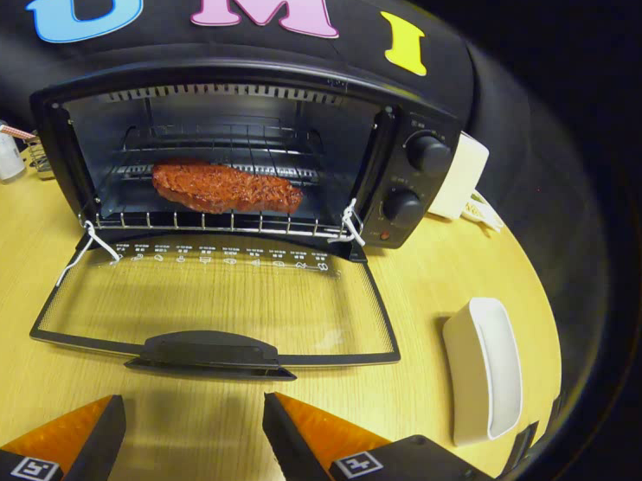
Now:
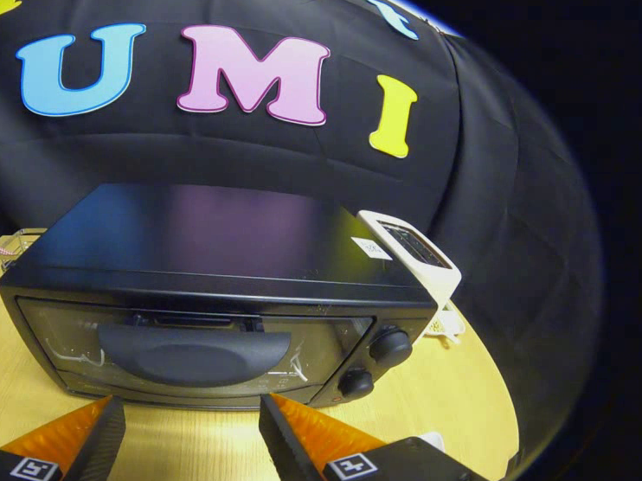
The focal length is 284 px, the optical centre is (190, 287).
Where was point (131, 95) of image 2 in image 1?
[146, 17]
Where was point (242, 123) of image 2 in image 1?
[258, 34]
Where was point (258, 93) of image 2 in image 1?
[268, 11]
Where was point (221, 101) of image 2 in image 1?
[234, 17]
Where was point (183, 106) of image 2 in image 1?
[197, 22]
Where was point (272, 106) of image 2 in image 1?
[284, 21]
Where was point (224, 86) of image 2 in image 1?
[234, 6]
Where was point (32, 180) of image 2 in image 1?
hidden
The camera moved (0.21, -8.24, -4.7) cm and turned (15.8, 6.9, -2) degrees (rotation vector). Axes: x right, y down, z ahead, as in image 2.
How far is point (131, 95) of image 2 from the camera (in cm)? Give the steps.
Same point in image 1: (146, 17)
Lens distortion: too large to triangulate
Depth by eye: about 54.0 cm
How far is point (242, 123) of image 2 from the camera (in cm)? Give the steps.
Same point in image 1: (258, 34)
Lens distortion: too large to triangulate
Depth by eye: about 58.9 cm
